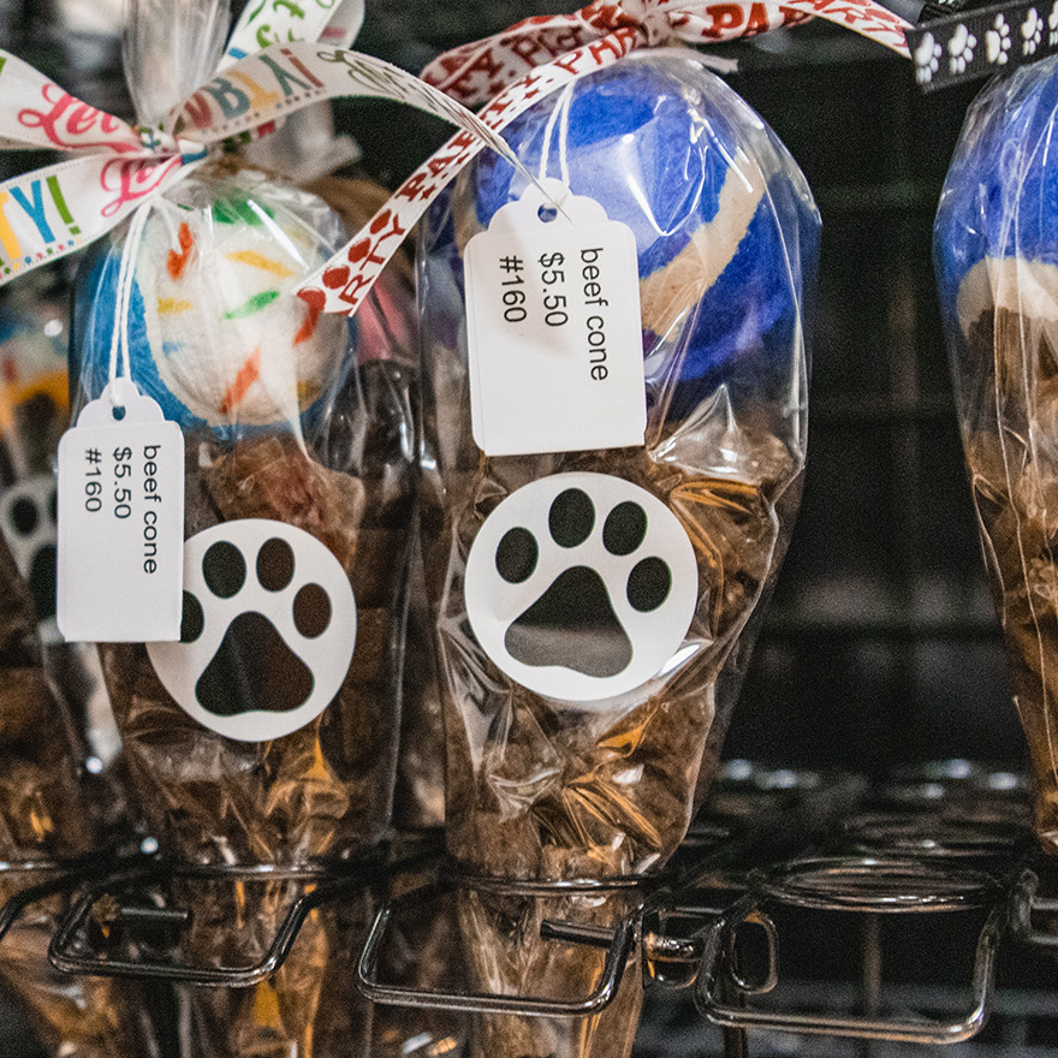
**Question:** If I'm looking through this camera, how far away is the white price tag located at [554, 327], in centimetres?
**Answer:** 37.0 centimetres

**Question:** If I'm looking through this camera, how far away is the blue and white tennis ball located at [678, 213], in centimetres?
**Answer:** 36.4 centimetres

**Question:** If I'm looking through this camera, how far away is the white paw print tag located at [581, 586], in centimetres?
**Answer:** 36.8 centimetres

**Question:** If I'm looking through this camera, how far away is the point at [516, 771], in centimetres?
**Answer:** 37.8 centimetres

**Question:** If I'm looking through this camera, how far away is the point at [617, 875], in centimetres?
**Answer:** 37.3 centimetres

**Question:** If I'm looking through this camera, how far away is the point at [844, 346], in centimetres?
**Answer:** 48.5 centimetres

